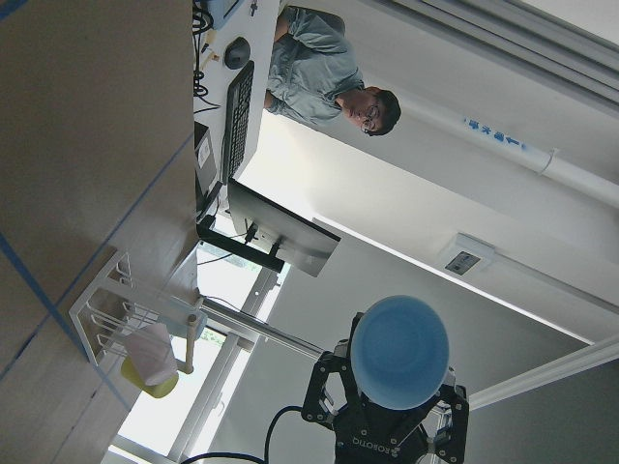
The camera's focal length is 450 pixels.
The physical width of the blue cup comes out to 3.2 inches.
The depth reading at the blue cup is 15.4 inches.
